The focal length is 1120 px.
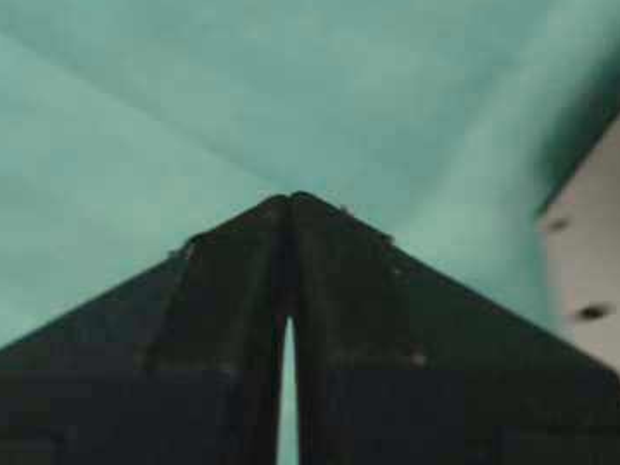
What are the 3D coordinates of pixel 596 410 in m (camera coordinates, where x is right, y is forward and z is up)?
(0.021, 0.084, -0.013)

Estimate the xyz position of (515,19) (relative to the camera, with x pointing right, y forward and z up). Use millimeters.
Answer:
(74, 400, 76)

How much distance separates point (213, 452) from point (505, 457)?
0.071 ft

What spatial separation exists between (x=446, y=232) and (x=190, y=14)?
0.129m

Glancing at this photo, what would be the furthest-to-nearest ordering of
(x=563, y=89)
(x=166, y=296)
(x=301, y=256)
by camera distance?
(x=563, y=89) > (x=301, y=256) > (x=166, y=296)

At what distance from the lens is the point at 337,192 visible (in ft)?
1.429

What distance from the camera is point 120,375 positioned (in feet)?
0.296

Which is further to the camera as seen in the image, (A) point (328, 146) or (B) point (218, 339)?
(A) point (328, 146)

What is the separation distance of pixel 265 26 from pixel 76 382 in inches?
13.10

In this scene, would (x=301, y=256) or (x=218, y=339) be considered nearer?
(x=218, y=339)

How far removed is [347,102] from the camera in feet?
1.376

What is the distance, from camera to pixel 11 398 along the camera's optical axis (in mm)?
85

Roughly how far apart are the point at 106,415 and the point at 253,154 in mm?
351

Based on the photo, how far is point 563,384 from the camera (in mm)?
89

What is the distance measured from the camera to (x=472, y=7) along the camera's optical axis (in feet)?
1.312

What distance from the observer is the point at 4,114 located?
43.4 cm

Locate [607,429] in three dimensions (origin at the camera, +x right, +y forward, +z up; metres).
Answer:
(0.022, 0.082, -0.014)

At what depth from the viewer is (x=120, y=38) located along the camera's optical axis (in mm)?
416

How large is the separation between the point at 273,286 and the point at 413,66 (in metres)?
0.281

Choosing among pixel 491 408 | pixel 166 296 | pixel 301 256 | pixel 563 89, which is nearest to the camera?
pixel 491 408

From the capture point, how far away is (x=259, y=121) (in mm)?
426

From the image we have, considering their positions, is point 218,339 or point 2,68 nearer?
point 218,339

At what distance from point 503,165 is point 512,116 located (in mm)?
19
